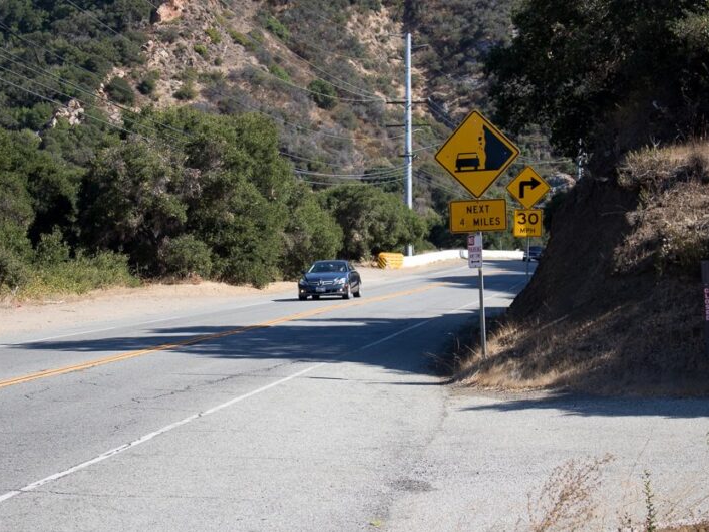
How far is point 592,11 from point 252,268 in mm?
28716

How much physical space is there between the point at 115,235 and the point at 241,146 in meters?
8.81

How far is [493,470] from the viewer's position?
8090 mm

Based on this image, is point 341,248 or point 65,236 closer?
point 65,236

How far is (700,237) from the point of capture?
13667 mm

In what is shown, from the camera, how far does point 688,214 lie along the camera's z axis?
14.5 m

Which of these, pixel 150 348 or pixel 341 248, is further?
pixel 341 248

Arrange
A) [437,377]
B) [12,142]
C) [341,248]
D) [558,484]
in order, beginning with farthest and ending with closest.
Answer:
[341,248] → [12,142] → [437,377] → [558,484]

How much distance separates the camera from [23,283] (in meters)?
31.3

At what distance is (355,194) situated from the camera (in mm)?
73947

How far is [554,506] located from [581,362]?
6.24 meters

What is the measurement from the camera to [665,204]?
15167mm

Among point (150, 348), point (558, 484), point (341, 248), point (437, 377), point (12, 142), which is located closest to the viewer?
point (558, 484)

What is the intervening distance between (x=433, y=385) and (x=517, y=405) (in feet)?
8.26

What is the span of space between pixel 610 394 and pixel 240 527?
6432mm

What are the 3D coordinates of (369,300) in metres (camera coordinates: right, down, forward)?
(0.60, 1.39, 36.01)

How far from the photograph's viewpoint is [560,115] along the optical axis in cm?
2260

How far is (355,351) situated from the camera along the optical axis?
1866 centimetres

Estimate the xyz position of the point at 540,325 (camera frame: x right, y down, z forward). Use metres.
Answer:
(3.24, 1.04, 15.68)

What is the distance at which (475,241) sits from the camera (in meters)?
14.5

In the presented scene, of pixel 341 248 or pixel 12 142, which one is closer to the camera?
pixel 12 142

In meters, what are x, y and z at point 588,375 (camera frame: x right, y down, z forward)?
(3.17, 1.49, 12.21)

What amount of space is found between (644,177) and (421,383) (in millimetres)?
5537
